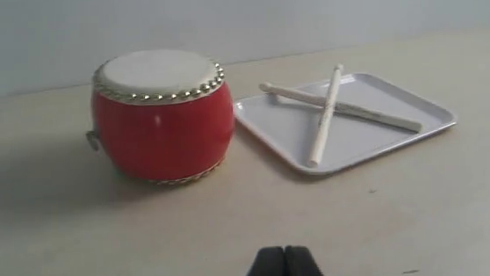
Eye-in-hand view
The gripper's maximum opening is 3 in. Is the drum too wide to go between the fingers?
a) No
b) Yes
b)
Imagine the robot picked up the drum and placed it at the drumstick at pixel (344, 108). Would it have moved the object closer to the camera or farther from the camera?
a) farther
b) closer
a)
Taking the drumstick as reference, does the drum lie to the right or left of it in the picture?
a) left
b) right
a)
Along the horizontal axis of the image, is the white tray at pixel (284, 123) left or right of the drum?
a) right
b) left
a)
